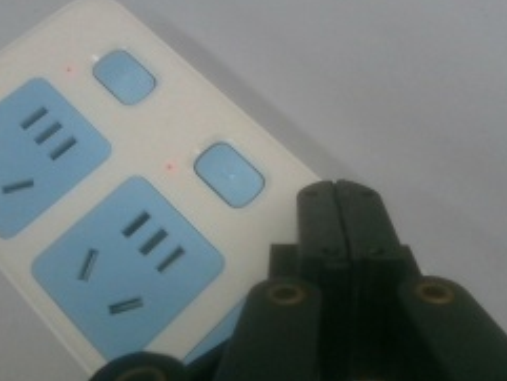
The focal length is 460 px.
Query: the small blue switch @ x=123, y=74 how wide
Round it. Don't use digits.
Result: one centimetre
